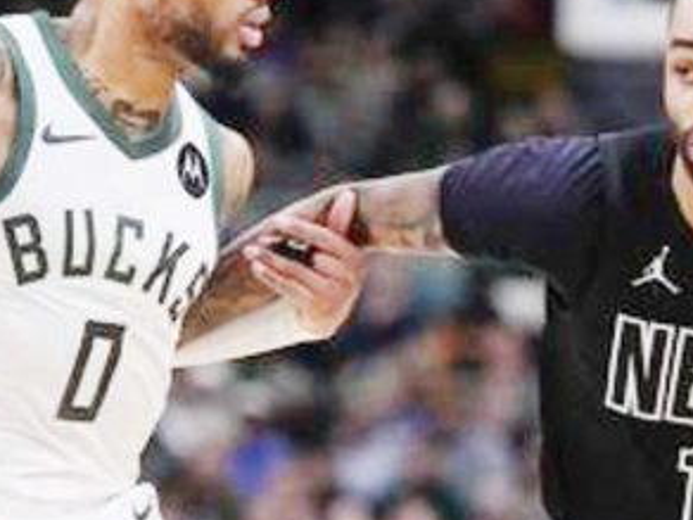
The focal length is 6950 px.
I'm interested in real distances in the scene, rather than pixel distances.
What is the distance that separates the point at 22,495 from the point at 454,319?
72.2ft

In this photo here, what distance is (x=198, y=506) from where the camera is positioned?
30.9 metres

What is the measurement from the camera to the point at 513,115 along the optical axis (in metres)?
39.0

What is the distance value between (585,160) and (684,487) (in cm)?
67

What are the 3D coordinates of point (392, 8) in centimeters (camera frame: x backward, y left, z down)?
(-4307, -29, -156)

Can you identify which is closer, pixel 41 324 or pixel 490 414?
pixel 41 324

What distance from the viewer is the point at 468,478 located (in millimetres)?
31178

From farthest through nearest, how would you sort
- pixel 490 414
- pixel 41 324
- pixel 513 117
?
pixel 513 117
pixel 490 414
pixel 41 324

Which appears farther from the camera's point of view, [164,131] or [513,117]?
[513,117]

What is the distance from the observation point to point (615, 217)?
42.2ft

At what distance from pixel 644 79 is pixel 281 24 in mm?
3563

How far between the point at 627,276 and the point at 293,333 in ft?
3.46

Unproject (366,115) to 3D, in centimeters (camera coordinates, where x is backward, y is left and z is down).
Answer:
(-3932, -11, -82)

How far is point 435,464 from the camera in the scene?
3090 cm

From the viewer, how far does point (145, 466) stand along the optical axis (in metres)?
32.4

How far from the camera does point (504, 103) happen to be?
4072 cm

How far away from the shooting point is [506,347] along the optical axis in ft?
108

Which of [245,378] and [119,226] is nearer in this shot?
[119,226]

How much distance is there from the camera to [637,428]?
42.1 feet

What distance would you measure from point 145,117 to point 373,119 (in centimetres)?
2642

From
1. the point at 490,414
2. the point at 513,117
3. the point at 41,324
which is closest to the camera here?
the point at 41,324

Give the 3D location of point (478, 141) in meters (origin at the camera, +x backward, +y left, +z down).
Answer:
(-38.19, -0.72, -0.65)

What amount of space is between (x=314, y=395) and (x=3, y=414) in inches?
847
